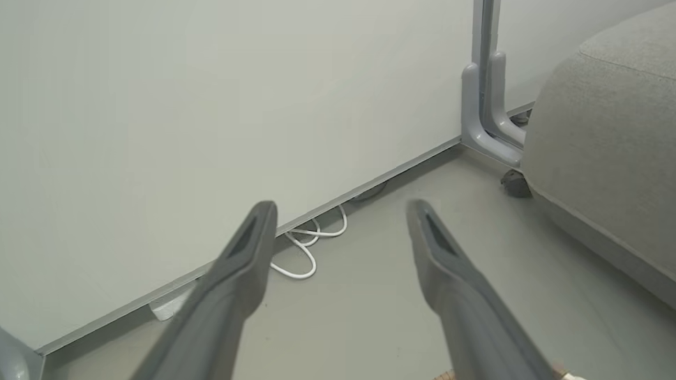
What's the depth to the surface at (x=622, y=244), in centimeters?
43.4 cm
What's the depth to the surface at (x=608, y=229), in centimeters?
44.7 cm
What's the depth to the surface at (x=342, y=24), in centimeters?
52.7 cm
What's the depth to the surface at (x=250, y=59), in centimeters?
49.4 cm
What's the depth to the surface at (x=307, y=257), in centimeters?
70.5 cm
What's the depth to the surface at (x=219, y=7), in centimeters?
44.4 cm
